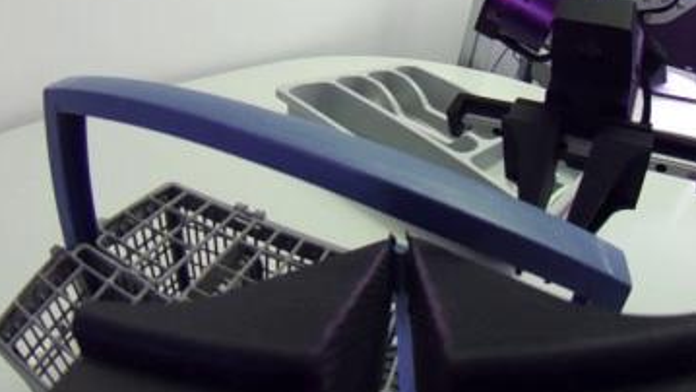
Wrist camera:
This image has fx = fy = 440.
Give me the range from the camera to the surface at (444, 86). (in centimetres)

68.2

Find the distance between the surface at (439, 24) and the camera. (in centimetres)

118.4

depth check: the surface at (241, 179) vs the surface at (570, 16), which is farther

surface at (241, 179)

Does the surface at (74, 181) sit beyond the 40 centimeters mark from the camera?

No

